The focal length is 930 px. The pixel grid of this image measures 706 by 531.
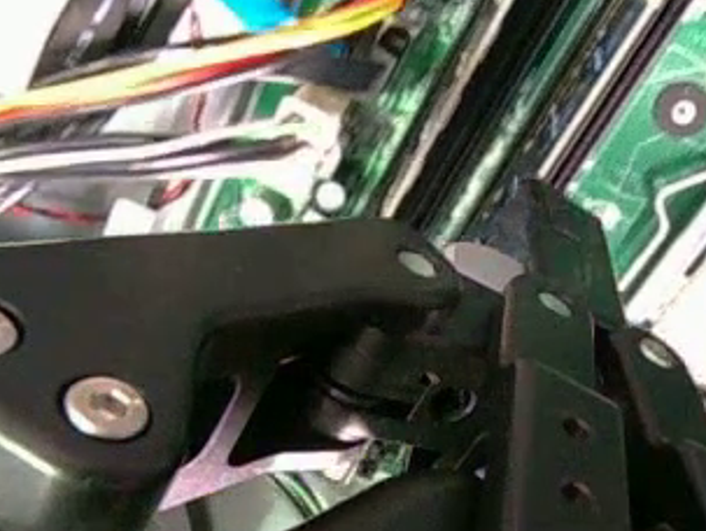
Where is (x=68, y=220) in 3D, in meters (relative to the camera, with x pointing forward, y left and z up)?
(0.248, 0.072, 0.011)

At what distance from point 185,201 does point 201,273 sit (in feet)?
0.448

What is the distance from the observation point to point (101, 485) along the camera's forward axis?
0.237ft

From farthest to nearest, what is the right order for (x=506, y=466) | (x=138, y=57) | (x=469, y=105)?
(x=469, y=105) → (x=138, y=57) → (x=506, y=466)

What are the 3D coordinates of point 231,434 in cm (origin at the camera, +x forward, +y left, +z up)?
(10.7, 1.3, -1.9)

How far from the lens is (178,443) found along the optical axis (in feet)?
0.257

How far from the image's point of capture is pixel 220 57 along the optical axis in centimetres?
15.4

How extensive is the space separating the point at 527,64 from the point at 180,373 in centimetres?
12.7

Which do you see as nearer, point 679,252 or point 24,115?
point 24,115

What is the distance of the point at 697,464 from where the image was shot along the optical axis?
0.096 metres

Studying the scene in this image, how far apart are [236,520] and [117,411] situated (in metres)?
0.216

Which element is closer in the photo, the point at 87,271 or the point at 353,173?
the point at 87,271

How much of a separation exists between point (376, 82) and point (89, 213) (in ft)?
0.338

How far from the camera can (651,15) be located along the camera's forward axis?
0.175 m

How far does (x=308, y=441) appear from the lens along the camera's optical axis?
4.45 inches

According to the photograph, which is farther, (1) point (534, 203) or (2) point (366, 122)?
(2) point (366, 122)

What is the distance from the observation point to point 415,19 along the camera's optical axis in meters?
0.191

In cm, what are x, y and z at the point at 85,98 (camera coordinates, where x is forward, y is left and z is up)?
(15.7, 4.3, 2.7)

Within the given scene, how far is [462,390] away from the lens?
0.117 m

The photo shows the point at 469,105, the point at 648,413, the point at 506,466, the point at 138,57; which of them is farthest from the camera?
the point at 469,105

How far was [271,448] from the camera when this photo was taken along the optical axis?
11.0cm

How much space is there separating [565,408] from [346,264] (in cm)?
3.3

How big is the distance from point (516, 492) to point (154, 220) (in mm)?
169
